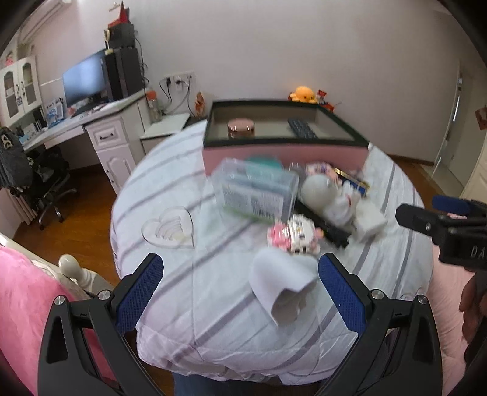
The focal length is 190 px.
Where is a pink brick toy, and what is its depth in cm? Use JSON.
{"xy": [294, 233], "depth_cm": 17.6}
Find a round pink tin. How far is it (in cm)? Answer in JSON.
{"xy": [241, 128], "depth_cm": 28.3}
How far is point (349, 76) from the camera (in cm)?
115.6
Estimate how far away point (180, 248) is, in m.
0.189
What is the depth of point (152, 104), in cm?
117.1
